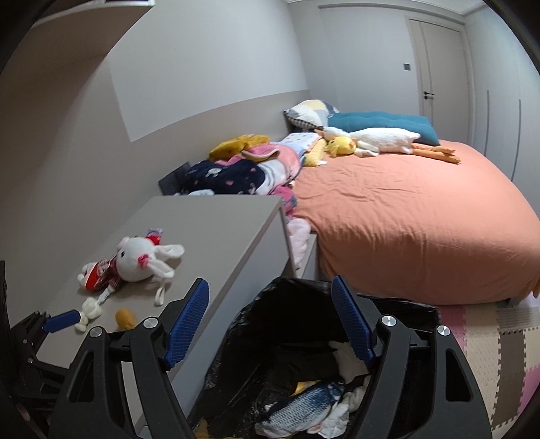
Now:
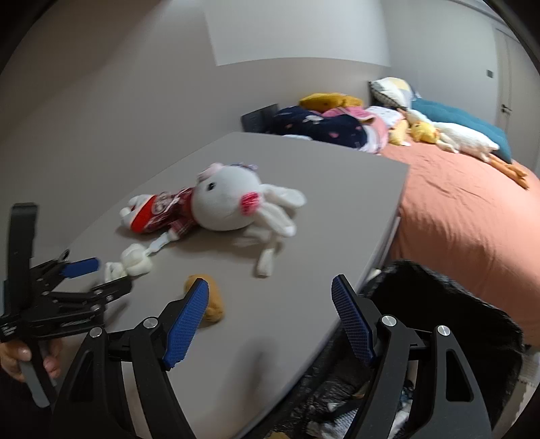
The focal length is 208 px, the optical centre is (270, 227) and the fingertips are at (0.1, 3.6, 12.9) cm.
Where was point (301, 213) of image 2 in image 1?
[184, 259]
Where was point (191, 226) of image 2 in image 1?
[120, 281]
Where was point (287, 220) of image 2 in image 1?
[168, 267]
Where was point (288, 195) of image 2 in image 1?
[173, 249]
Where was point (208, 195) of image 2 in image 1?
[122, 260]
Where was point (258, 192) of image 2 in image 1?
[149, 253]
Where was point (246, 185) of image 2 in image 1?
[141, 250]
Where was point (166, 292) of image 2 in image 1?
[110, 325]
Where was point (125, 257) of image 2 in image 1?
[84, 307]
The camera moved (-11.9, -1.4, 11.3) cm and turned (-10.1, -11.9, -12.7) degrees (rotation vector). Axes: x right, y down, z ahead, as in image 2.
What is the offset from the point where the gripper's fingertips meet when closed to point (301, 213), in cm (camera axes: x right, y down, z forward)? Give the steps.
Match in image 1: (184, 259)
Lens distortion: too large to triangulate
Depth by eye ~ 26.0 cm
Right of the camera = (x - centre x) * depth / focal length = (301 - 270) * 26.0 / 208 = 3.9 cm
Down from the camera = (y - centre y) * depth / focal length = (213 - 227) * 26.0 / 208 = -1.8 cm
From the fingertips = (right, down, depth) - fingertips = (3.9, -1.8, 26.0) - (0.1, 3.6, 12.9) = (3.8, -5.4, 13.1) cm
Between the fingers? no
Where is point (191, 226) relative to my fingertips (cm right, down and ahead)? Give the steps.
Match in image 1: (120, 281)
Lens distortion: too large to triangulate
Depth by eye ~ 25.5 cm
Right of the camera ~ -10.1 cm
Down from the camera ~ -0.2 cm
From the fingertips = (right, down, depth) - fingertips = (-10.1, -0.2, 25.5) - (0.1, 3.6, 12.9) = (-10.2, -3.8, 12.6) cm
Between the fingers? no
